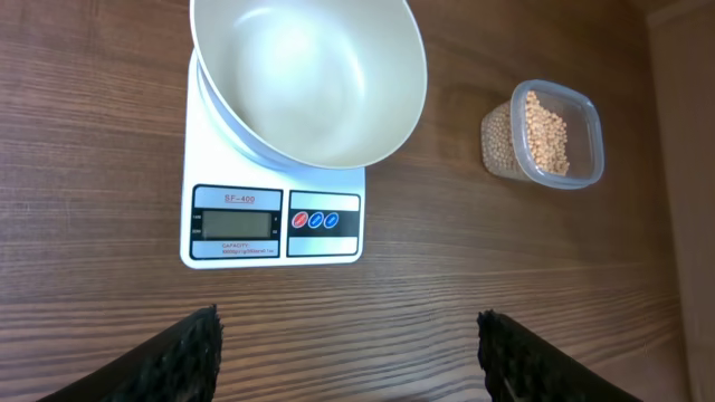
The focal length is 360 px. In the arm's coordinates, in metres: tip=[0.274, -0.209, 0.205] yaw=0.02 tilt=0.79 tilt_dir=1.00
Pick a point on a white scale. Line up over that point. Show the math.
White scale: at (269, 216)
Spot straight below the gripper: (220, 285)
Gap right in the picture ≈ 0.030 m
Gap up in the picture ≈ 0.055 m
Picture right, in the arm's axes = (cos(yaw), sin(yaw)) = (cos(0.02), sin(0.02)) = (1.000, 0.020)
Picture up, in the arm's axes = (-sin(yaw), cos(yaw)) = (-0.020, 1.000)
Move = gap right × picture right + gap up × picture up = 0.030 × (1.000, 0.020) + 0.055 × (-0.020, 1.000) = (0.029, 0.056) m
Goal = tip + move = (0.274, -0.209) + (0.029, 0.056) = (0.303, -0.153) m
Distance to move = √(0.029² + 0.056²) = 0.063 m
Lined up before the move (within 0.02 m)? 0.063 ≥ 0.02, so no
